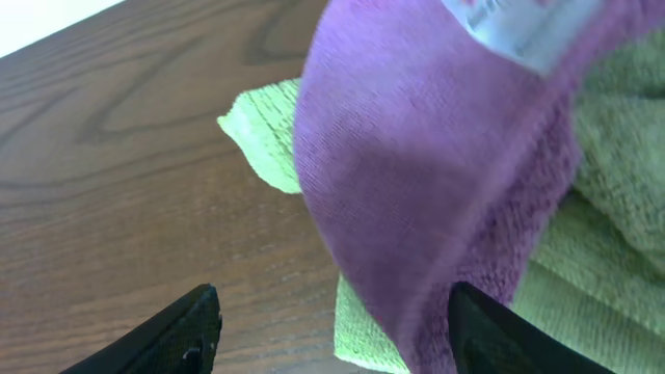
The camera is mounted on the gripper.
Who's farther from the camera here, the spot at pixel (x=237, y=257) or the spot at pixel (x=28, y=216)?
The spot at pixel (x=28, y=216).
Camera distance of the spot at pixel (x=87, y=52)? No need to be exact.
262 millimetres.
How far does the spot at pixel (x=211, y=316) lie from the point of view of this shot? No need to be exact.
90 millimetres.
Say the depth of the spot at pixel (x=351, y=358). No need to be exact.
132 millimetres.
